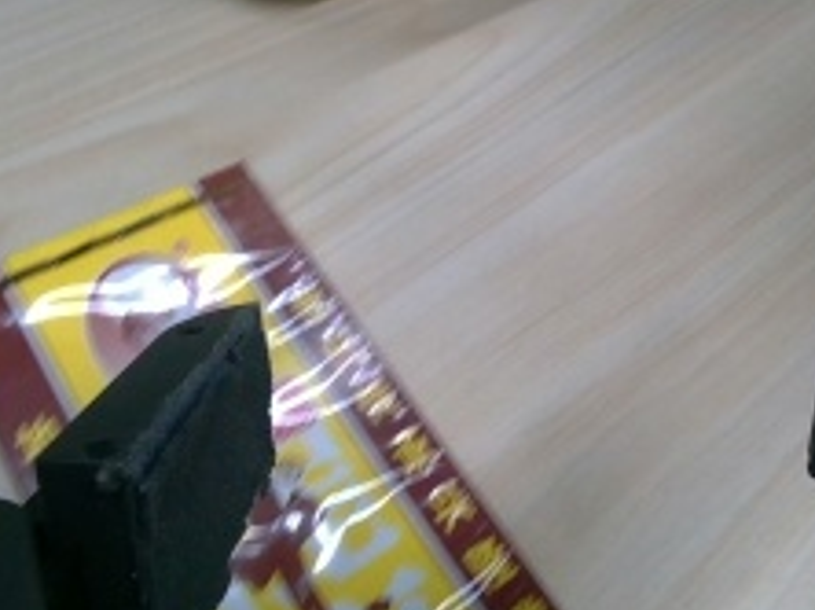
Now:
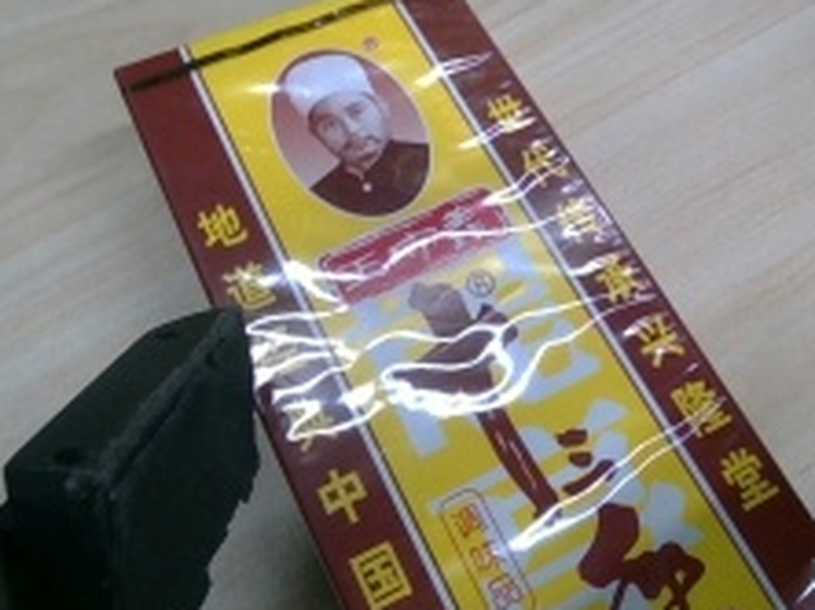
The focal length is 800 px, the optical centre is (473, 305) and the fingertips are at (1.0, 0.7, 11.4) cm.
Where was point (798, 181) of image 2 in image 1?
[581, 326]
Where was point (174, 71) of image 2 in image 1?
out of view
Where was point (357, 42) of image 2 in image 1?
[170, 244]
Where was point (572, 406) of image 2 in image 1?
[377, 578]
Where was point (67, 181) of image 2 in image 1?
out of view
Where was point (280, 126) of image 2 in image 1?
[95, 335]
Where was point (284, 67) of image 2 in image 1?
[99, 275]
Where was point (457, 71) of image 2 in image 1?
[263, 264]
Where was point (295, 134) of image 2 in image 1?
[109, 341]
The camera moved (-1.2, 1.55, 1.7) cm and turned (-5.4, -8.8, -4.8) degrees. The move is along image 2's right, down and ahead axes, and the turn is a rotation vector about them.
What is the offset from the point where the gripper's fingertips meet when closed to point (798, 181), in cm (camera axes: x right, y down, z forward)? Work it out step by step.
Match in image 1: (581, 326)
Lens distortion: small
With the camera's turn undone = (581, 326) rotated by (5.4, 8.8, 4.8) degrees = (711, 264)
Parallax in x = 711 − 798 = -87 px
Pixels from centre = 711 − 473 = 238 px
Depth = (focal length × move right − pixels from centre × move ahead) ÷ parallax = (800 × (-1.2) − 238 × 1.7) ÷ (-87) = (-960 − 404.6) ÷ (-87) = -1364.6 ÷ (-87) = 15.7 cm
Right of the camera = (x − centre x) × depth ÷ focal length = (798 − 473) × 15.7 ÷ 800 = 6.4 cm
Down from the camera = (y − centre y) × depth ÷ focal length = (181 − 305) × 15.7 ÷ 800 = -2.4 cm
From the fingertips = (right, down, depth) − fingertips = (6.4, -2.4, 15.7) − (1.0, 0.7, 11.4) = (5.4, -3.1, 4.3) cm
Would closing now pinch that exact spot? no
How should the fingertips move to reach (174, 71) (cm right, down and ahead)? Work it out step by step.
Match in image 1: out of view, so can't triangulate
Estimated depth ≈ 12.8 cm
Right of the camera = (x − centre x) × depth ÷ focal length = (174 − 473) × 12.8 ÷ 800 = -4.8 cm
Down from the camera = (y − centre y) × depth ÷ focal length = (71 − 305) × 12.8 ÷ 800 = -3.7 cm
From the fingertips = (right, down, depth) − fingertips = (-4.8, -3.7, 12.8) − (1.0, 0.7, 11.4) = (-5.8, -4.4, 1.4) cm
Would closing now pinch that exact spot? no
